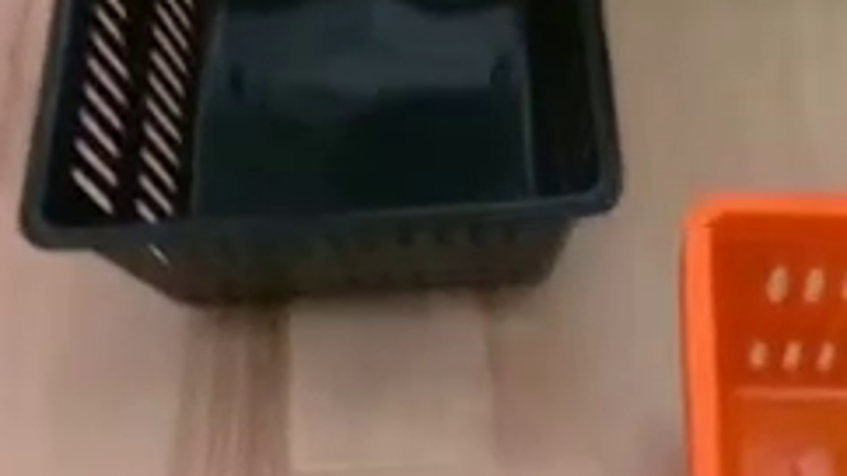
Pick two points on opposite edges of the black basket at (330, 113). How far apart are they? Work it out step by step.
Real size ≈ 10.5 cm
Edge pixels: (61, 12), (600, 12)
Size in the image = 600 − 61 = 539 px
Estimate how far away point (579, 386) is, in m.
0.249
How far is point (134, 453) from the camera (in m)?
0.243
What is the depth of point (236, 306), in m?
0.256
